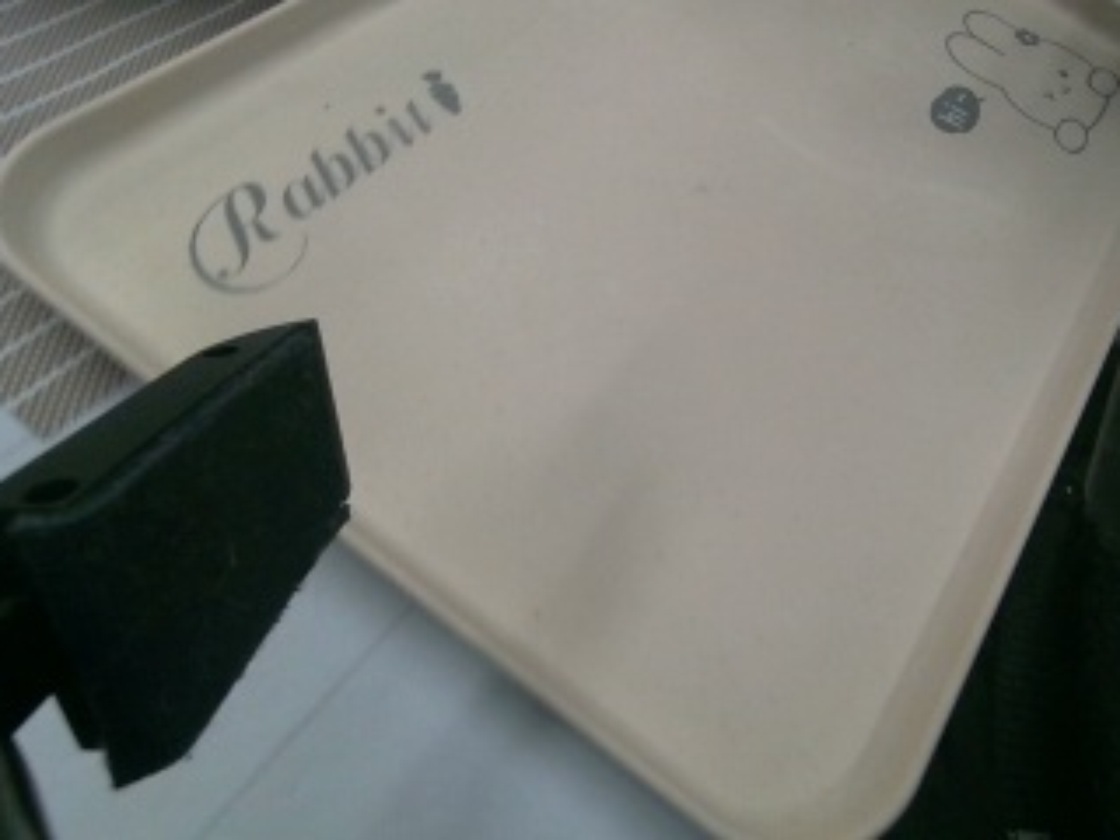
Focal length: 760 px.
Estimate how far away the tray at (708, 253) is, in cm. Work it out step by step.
Real size ≈ 27.7 cm
Edges: (141, 80), (1048, 477)
Apparent size = sqrt((1048 - 141)^2 + (477 - 80)^2) = 990 px
Depth = focal length * real size / apparent size = 760 * 27.7 / 990 = 21.3 cm
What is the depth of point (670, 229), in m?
0.236
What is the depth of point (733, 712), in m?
0.173
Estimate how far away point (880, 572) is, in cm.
19.7
